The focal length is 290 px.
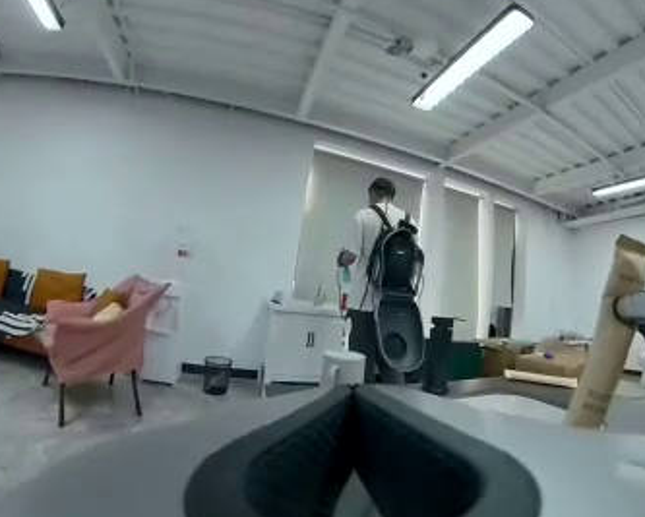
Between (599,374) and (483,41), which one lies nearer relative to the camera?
(599,374)

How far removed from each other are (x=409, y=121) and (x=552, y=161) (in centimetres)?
218.0

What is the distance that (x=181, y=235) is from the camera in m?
2.491

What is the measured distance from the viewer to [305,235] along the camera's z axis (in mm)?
3186

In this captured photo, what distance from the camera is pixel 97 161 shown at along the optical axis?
2573mm

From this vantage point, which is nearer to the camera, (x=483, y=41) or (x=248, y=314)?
(x=483, y=41)

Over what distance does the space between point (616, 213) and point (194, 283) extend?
6.331 metres

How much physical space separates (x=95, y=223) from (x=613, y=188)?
6.394 m

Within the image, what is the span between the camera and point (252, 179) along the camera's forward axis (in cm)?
302.9

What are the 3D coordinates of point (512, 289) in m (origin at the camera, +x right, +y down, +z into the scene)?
(3.050, 0.530, 4.119)

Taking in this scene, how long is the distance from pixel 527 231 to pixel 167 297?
5069mm

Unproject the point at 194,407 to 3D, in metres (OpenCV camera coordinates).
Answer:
(-0.980, 1.122, 2.030)

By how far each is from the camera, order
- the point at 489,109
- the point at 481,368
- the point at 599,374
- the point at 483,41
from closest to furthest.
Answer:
1. the point at 599,374
2. the point at 483,41
3. the point at 489,109
4. the point at 481,368

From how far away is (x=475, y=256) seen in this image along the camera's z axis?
391.4 centimetres

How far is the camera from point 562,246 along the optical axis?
4391mm

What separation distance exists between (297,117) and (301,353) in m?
2.402

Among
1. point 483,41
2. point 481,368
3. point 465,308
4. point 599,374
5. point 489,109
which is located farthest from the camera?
point 465,308

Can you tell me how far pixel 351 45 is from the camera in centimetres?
208.3

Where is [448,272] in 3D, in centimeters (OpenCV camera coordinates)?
(171.5, 19.5, 375.0)

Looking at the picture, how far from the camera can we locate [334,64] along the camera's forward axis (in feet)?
7.748

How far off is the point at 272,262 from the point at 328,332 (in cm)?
95.4

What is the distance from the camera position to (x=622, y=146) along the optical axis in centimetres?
233.2

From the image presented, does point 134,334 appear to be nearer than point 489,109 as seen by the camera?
Yes
